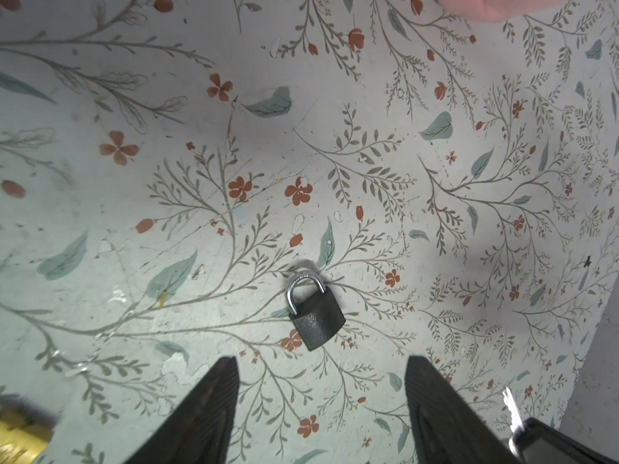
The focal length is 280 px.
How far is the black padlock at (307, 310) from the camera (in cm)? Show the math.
Real size: about 3.1 cm
Edge pixels: (291, 320), (333, 295)
Apparent size = sqrt((333 - 291)^2 + (320 - 295)^2) = 49 px
Depth = focal length * real size / apparent size = 280 * 3.1 / 49 = 17.7 cm
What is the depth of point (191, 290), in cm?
15.7
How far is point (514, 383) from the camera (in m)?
0.34
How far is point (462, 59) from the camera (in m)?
0.21
